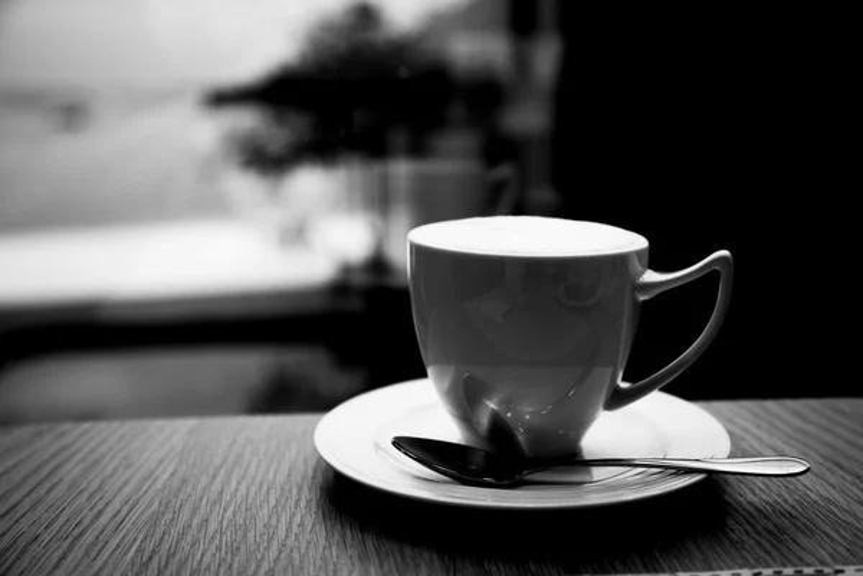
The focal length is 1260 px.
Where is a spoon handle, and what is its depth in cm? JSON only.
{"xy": [712, 465], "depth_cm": 43.1}
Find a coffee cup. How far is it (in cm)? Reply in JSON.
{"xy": [540, 323], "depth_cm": 43.7}
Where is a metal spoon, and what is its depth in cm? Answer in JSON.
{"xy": [519, 468], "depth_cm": 44.5}
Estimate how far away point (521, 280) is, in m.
0.43
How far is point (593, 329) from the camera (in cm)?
44.4
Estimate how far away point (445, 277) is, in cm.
44.7
